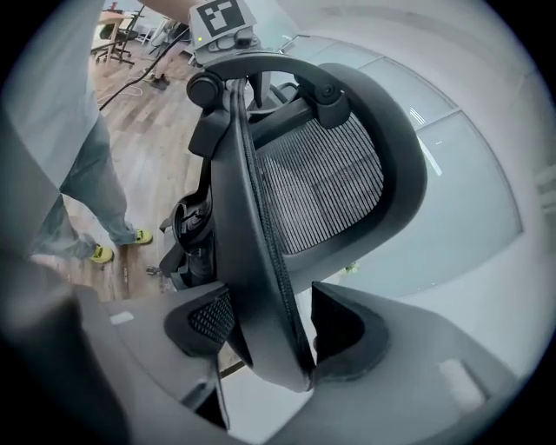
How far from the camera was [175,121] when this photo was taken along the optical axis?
107.7 centimetres

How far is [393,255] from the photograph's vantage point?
0.695 m

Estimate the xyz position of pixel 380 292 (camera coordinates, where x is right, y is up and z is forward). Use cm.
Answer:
(73.2, -51.9, 71.4)

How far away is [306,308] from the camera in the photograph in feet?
1.562

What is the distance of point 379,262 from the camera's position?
756 mm

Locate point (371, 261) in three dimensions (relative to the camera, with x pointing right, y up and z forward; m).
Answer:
(0.674, -0.299, 0.791)

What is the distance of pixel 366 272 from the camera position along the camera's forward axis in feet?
2.636

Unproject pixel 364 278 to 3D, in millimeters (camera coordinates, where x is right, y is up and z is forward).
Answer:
(640, -433, 803)

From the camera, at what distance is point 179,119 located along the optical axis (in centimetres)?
112.2

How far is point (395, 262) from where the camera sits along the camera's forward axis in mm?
682

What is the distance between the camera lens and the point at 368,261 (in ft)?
2.633

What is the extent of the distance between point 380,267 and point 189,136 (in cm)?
216.1

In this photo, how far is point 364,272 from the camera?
81.2 centimetres
